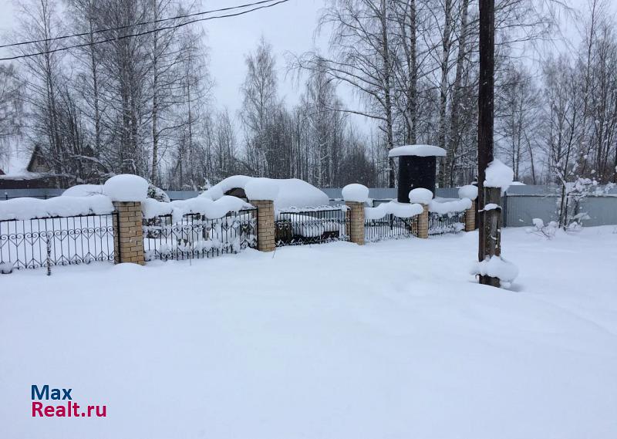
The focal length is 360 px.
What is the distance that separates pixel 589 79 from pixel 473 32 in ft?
21.3

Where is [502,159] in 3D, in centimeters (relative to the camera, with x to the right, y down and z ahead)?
(1624, -504, 3003)

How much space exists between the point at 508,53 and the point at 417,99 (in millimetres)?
3746

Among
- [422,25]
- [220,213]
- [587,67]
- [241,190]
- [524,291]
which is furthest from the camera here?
[587,67]

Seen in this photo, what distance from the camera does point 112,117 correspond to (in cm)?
1617

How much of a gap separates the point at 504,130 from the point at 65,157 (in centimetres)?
2600

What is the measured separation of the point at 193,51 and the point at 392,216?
41.4 feet

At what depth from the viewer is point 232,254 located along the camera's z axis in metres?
7.42

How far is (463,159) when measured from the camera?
65.7 feet

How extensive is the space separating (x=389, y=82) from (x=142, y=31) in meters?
10.7

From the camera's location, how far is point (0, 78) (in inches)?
934

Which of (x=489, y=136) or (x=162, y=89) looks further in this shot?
(x=162, y=89)

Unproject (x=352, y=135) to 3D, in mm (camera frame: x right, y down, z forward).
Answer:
(4719, -9104, 38844)

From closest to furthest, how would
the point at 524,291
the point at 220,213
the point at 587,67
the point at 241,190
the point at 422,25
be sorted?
the point at 524,291
the point at 220,213
the point at 241,190
the point at 422,25
the point at 587,67

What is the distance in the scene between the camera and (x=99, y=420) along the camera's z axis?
2189 millimetres

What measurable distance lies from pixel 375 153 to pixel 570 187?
99.1 ft

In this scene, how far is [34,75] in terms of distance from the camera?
1864 cm

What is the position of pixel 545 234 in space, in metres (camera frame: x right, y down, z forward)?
(6.90, 0.45, 10.44)

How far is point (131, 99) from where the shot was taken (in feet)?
49.3

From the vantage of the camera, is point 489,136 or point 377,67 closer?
point 489,136

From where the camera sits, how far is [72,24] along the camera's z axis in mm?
16219

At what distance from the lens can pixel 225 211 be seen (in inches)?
287

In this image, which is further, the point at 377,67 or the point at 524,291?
the point at 377,67
